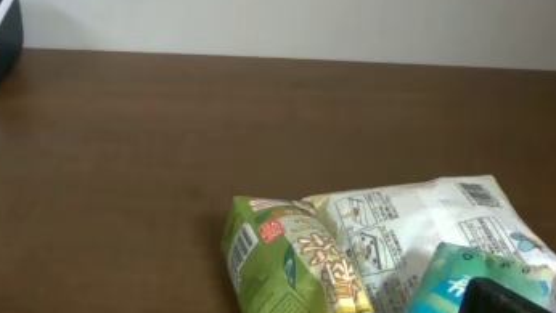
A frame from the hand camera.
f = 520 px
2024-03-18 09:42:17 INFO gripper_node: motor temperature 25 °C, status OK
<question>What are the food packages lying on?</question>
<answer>A brown tabletop</answer>
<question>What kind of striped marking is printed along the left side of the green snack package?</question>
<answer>It has a black-and-white barcode.</answer>
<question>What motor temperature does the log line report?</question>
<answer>25 °C</answer>
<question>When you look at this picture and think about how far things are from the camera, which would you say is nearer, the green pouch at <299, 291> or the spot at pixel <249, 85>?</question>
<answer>Closer: the green pouch at <299, 291></answer>
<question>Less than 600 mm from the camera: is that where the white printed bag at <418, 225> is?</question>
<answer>Yes.</answer>
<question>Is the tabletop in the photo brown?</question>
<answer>Yes, it is brown</answer>
